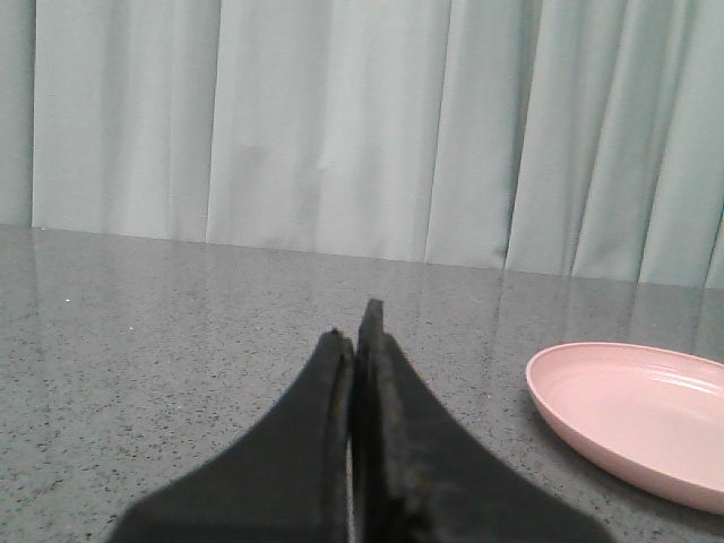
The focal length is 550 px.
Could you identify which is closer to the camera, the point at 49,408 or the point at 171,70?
the point at 49,408

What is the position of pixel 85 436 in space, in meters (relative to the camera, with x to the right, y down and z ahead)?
(-0.153, 0.105, 0.308)

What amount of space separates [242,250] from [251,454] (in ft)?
2.310

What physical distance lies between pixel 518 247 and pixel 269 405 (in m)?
0.512

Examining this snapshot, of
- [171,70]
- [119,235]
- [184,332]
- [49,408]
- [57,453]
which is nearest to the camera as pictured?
[57,453]

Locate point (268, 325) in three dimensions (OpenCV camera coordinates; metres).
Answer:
(-0.084, 0.070, 0.494)

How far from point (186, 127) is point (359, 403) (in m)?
0.705

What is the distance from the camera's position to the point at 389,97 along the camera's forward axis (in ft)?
2.409

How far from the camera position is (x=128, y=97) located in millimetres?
741

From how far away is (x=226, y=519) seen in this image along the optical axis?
5.4cm

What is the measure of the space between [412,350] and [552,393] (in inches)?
4.74

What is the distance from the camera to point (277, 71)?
73.0cm

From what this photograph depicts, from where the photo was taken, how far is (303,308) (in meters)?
0.547

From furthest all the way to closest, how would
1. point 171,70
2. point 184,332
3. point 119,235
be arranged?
1. point 119,235
2. point 171,70
3. point 184,332

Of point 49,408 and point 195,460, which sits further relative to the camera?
point 49,408

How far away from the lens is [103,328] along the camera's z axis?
456 mm

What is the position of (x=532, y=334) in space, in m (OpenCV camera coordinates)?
(0.162, 0.084, 0.531)

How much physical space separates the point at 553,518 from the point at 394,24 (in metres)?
0.726

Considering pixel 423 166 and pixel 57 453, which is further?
pixel 423 166

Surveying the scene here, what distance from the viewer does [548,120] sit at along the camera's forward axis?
73.3 centimetres

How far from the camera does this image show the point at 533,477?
11.94 inches

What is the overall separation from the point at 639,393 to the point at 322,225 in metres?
0.470

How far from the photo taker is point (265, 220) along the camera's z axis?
0.779 m
